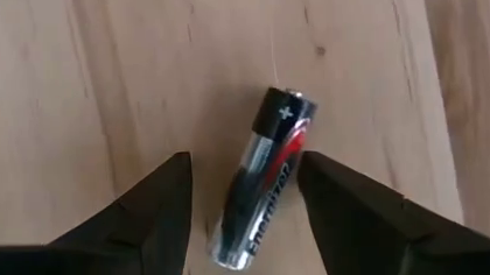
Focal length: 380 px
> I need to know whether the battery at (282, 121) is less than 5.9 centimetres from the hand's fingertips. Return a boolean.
True
